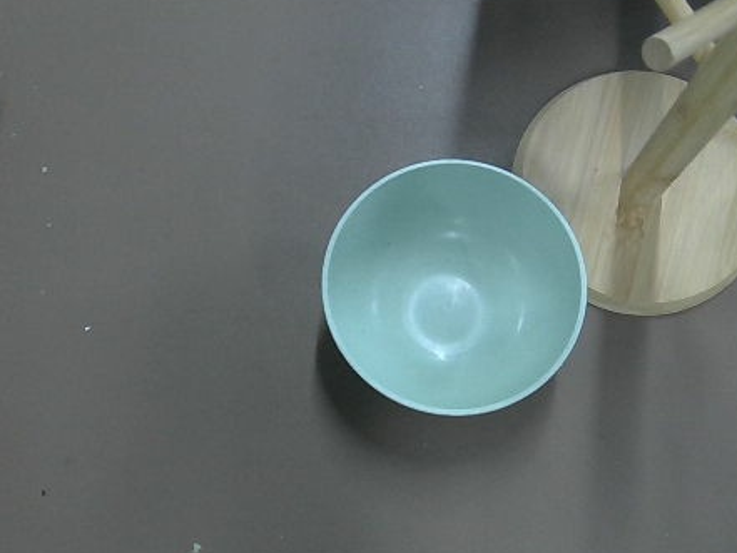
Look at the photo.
The camera is separated from pixel (284, 346) by 443mm.
Going straight from pixel (350, 109) to pixel (284, 346) covers 152mm.
Pixel (600, 52) sits 485mm from the camera.
For pixel (513, 365) versus pixel (350, 109), closer to the camera is pixel (513, 365).
Along the camera's viewing axis, pixel (437, 451) is 423mm out.
